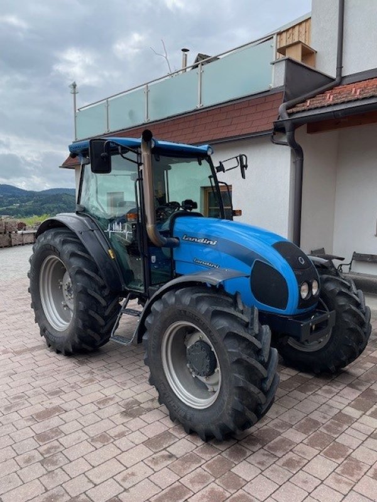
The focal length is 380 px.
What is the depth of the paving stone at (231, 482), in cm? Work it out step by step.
Opposite edges: (222, 475), (240, 489)
True size ~ 13.2 cm
Size in the image = sqrt((240 - 222)**2 + (489 - 475)**2) = 23 px
Depth = focal length * true size / size in the image = 380 * 13.2 / 23 = 218.1 cm
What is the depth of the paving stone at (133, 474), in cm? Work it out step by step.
Opposite edges: (143, 462), (124, 488)
True size ~ 20.1 cm
Size in the image = sqrt((143 - 124)**2 + (488 - 462)**2) = 32 px
Depth = focal length * true size / size in the image = 380 * 20.1 / 32 = 238.7 cm
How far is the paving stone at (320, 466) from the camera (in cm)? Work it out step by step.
Opposite edges: (329, 459), (312, 477)
True size ~ 15.7 cm
Size in the image = sqrt((329 - 312)**2 + (477 - 459)**2) = 25 px
Depth = focal length * true size / size in the image = 380 * 15.7 / 25 = 238.6 cm
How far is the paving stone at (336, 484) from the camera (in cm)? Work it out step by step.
Opposite edges: (320, 486), (354, 486)
True size ~ 20.0 cm
Size in the image = 354 - 320 = 34 px
Depth = focal length * true size / size in the image = 380 * 20.0 / 34 = 223.5 cm
